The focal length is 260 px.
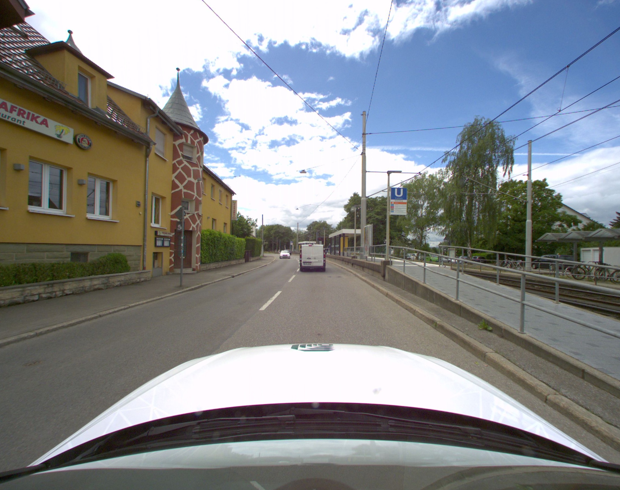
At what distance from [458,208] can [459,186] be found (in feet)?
7.09

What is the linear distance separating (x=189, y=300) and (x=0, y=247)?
512 centimetres

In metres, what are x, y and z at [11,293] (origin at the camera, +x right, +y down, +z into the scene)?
(-7.36, 1.18, 6.30)

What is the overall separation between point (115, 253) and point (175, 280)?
2665mm

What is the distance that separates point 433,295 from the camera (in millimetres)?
6490

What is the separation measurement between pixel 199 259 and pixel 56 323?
1047 centimetres

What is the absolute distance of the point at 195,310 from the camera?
6.51 m

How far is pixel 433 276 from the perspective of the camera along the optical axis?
27.3 ft

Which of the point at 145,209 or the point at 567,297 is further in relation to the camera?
the point at 145,209

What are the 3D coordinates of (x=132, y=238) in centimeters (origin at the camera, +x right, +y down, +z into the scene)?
(-754, -27, 1090)

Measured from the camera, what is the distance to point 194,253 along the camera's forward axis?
15.1m

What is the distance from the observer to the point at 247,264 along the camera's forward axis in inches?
992

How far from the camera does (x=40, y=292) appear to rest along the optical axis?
22.8 feet

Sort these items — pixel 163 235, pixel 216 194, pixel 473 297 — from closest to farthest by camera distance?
pixel 473 297
pixel 163 235
pixel 216 194

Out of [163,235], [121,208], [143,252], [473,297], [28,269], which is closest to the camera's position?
[473,297]

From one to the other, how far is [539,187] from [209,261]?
44.9 metres

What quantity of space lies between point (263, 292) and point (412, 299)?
491 centimetres

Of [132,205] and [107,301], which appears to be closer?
[107,301]

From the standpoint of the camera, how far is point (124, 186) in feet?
34.5

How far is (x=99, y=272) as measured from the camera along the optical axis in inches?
358

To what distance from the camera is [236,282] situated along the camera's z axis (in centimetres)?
1242

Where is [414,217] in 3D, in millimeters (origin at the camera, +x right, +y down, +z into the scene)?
(16350, -4163, 40214)
